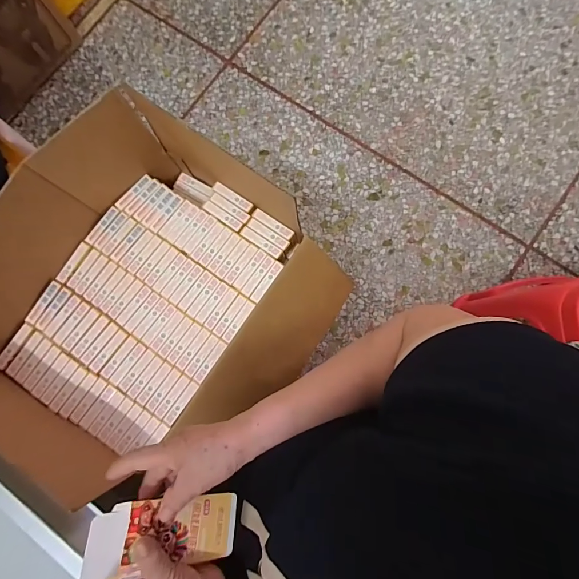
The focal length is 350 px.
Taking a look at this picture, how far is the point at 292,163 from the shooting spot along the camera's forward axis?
4.045 ft

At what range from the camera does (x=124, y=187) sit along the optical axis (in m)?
0.715

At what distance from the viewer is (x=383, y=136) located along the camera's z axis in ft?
4.028

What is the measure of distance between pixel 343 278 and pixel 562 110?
3.572 feet

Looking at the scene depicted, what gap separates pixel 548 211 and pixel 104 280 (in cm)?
130.5

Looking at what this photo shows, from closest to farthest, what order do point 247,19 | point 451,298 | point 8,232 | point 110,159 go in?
point 8,232 < point 110,159 < point 451,298 < point 247,19

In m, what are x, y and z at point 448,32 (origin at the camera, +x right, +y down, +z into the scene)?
(0.564, -0.910, 1.264)

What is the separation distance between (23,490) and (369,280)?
96.4 centimetres

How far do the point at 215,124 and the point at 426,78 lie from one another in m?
0.755

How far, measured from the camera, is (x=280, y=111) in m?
1.273

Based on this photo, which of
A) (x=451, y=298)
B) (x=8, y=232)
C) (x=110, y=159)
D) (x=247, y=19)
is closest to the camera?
(x=8, y=232)

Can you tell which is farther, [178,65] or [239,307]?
[178,65]

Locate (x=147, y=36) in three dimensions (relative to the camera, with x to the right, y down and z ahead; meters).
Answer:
(-0.535, -0.953, 1.369)

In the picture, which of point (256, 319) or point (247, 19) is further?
point (247, 19)

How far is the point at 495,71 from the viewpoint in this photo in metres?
1.232

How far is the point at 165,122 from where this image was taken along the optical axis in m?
0.610

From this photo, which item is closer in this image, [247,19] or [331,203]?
[331,203]

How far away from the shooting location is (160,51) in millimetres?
1353

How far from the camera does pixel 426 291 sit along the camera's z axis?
112.4 centimetres

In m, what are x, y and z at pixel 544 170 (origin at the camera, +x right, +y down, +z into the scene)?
(0.846, -0.395, 1.162)

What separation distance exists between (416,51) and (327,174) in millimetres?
554

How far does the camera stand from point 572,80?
1205mm

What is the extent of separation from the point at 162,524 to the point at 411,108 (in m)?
1.357
